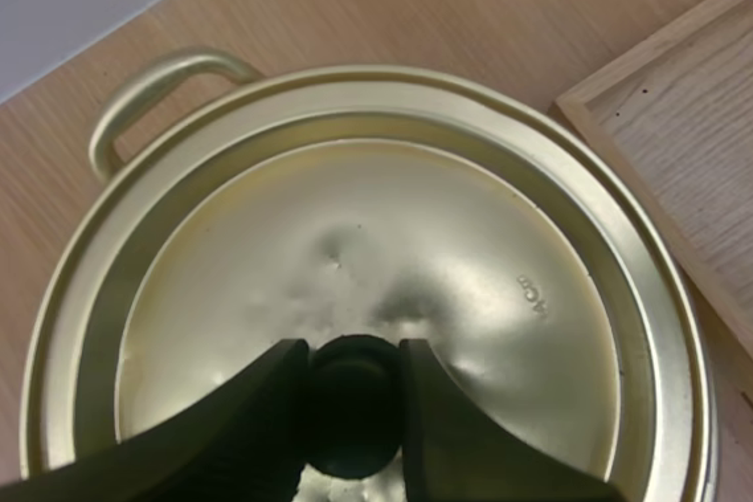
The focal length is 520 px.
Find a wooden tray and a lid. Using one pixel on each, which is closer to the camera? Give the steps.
Wooden tray: pixel (707, 115), depth: about 20.4 cm
Lid: pixel (383, 201), depth: about 14.2 cm
Comparison: 14.2 < 20.4
Answer: lid
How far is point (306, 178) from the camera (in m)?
0.143
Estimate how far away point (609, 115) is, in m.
0.206
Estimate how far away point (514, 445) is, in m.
0.069
